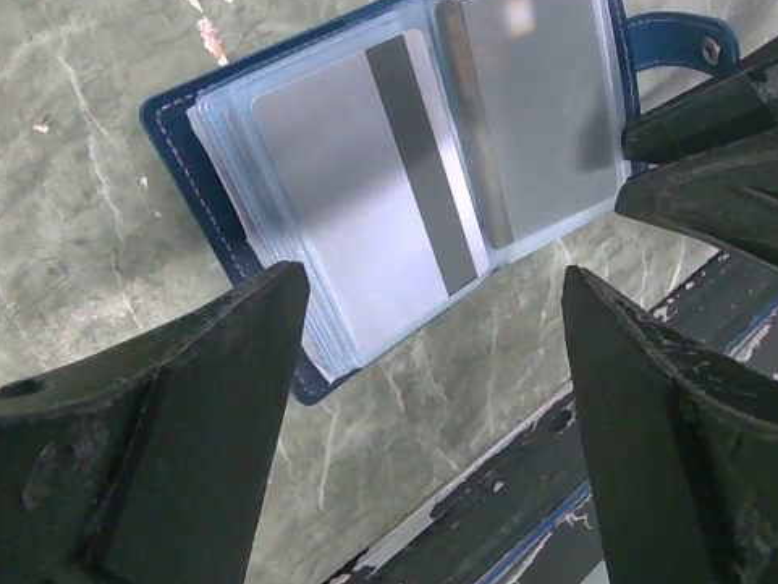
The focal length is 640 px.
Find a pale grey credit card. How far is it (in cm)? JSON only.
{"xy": [356, 133], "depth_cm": 17.7}
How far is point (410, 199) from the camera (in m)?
0.192
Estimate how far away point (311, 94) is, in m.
0.167
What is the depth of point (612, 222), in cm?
26.5
